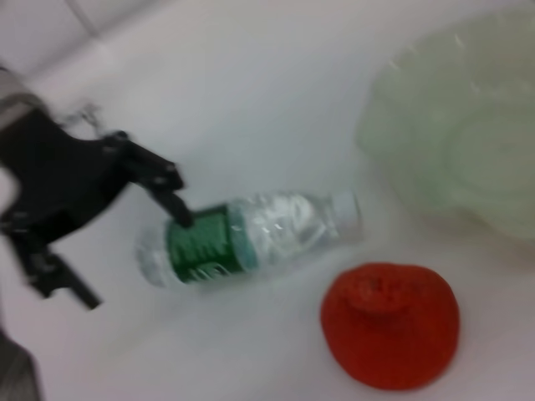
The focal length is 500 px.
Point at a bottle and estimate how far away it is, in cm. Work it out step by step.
Location: (259, 231)
Endpoints: (136, 255), (359, 214)
Span in the image = √((359 - 136)² + (255 - 214)²) = 227 px
Real span ≈ 18.2 cm
Distance = focal length · real span / span in the image = 500 · 18.2 / 227 = 40.1 cm
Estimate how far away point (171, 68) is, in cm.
65.7
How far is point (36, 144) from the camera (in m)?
0.325
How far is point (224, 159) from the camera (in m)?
0.521
